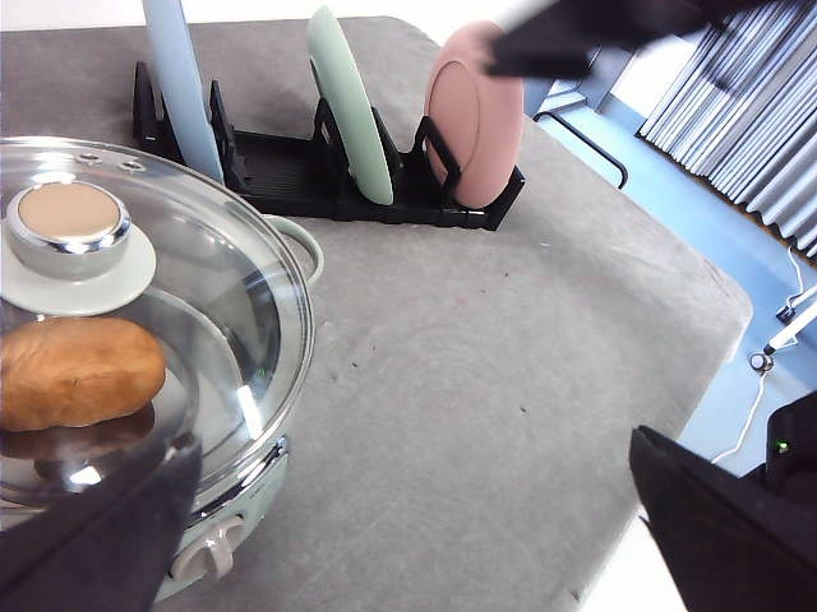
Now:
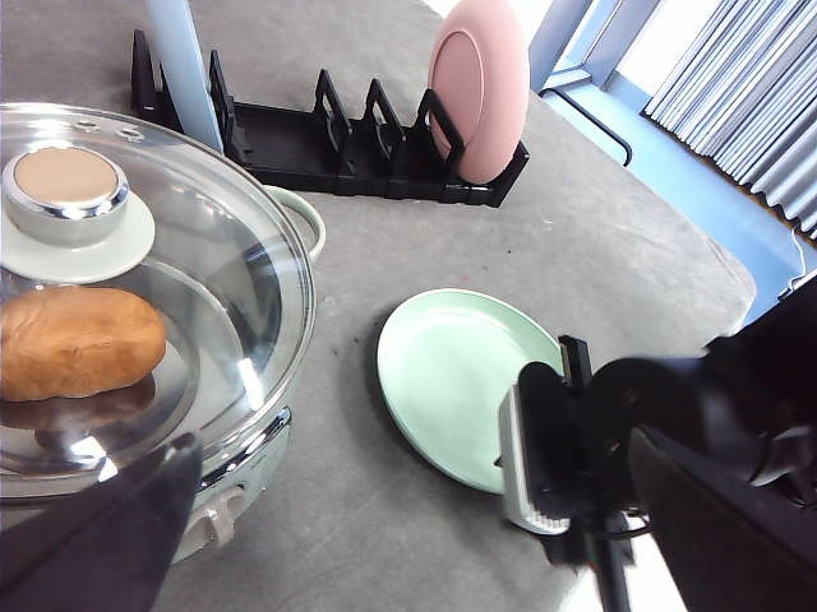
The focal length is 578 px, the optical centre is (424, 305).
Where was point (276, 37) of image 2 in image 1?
[275, 67]
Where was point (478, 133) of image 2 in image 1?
[474, 158]
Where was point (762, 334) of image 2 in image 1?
moved
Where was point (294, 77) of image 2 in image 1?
[293, 105]
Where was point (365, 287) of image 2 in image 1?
[364, 312]
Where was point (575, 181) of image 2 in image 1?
[571, 204]
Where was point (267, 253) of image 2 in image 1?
[266, 280]
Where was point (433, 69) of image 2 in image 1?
[429, 97]
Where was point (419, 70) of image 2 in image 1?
[416, 97]
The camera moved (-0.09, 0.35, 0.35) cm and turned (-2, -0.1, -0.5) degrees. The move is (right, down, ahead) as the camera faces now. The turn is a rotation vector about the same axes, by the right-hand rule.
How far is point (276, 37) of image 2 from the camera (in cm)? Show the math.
Match in image 1: (275, 67)
Lens distortion: small
Without the rotation = (275, 67) rotated by (2, 0.1, 0.5) degrees = (276, 42)
Shift in y = 42 − 37 = 5 px, too small to triangulate
Depth ≈ 79.2 cm
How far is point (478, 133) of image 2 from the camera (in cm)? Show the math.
Match in image 1: (474, 158)
Lens distortion: small
Without the rotation = (474, 158) rotated by (2, 0.1, 0.5) degrees = (477, 137)
Shift in y = 137 − 133 = 4 px, too small to triangulate
Depth ≈ 61.5 cm
